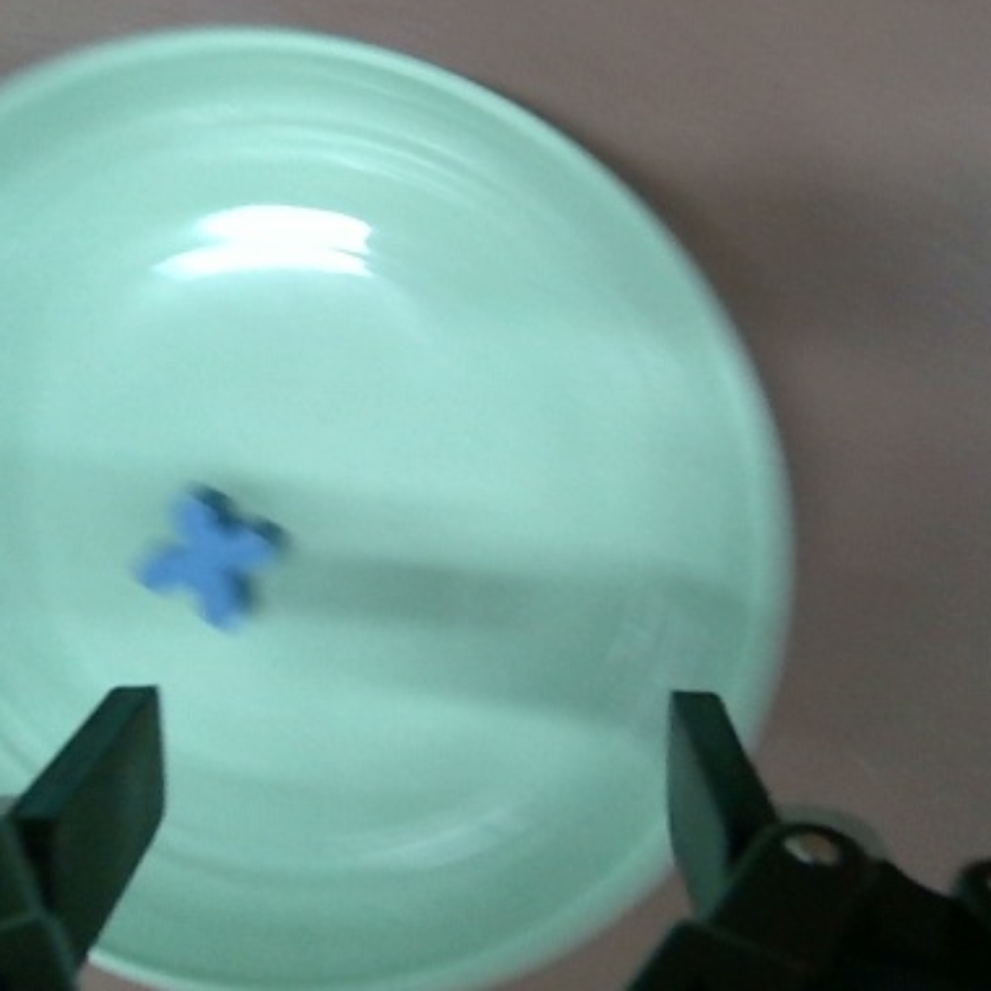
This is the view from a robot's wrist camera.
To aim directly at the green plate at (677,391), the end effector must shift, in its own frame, up.
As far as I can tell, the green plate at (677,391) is 8 in from the camera.
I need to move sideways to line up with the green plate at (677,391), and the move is 2 in to the right.
